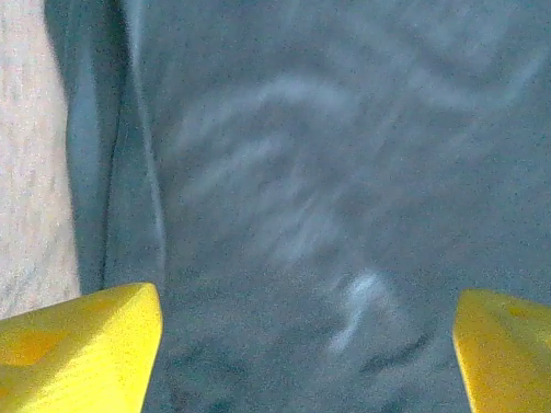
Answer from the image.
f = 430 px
| remaining fingertip advance to the fabric near column 357, row 109 (cm) | 17 |
| gripper lateral delta to the fabric near column 357, row 109 (cm; use signs: + is right) | 3 |
